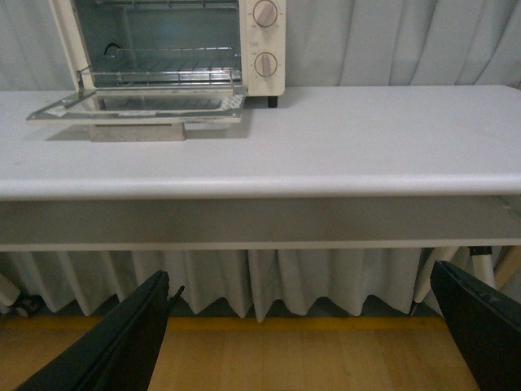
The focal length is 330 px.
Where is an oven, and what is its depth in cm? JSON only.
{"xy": [260, 44], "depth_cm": 51.8}
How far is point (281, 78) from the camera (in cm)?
56.1
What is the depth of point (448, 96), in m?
0.676
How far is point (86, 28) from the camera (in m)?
0.541
